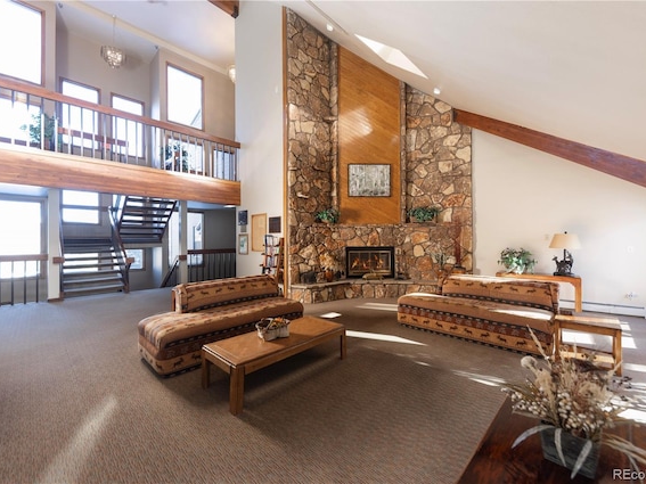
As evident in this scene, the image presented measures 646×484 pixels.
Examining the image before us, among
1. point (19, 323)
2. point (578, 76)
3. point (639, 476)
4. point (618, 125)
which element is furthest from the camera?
point (19, 323)

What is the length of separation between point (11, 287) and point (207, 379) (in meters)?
5.90

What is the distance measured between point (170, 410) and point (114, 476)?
627 mm

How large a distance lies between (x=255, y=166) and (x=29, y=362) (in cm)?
506

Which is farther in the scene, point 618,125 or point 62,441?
point 618,125

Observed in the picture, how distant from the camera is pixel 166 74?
27.6ft

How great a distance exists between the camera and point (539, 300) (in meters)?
3.72

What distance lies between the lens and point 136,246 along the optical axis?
847 cm

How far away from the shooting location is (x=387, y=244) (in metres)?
6.74

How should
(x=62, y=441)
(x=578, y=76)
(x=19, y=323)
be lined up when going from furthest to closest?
(x=19, y=323) > (x=578, y=76) > (x=62, y=441)

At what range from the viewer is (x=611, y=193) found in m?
5.05

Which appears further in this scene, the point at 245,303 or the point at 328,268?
the point at 328,268

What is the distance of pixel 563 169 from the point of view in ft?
17.8

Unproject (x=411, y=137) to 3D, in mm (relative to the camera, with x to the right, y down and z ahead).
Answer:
(2091, -2471, 6929)

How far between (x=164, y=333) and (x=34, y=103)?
21.3ft

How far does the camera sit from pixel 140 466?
172 cm

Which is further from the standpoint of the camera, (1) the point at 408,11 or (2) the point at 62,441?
(1) the point at 408,11

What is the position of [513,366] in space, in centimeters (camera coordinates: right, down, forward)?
(196, 128, 304)

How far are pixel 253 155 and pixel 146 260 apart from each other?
492 centimetres

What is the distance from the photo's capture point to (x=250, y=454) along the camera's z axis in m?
1.82

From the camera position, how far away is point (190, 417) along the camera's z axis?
86.3 inches

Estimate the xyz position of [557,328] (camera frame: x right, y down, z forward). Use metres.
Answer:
(2.45, 0.90, 3.08)

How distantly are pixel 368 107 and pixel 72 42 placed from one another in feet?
25.4
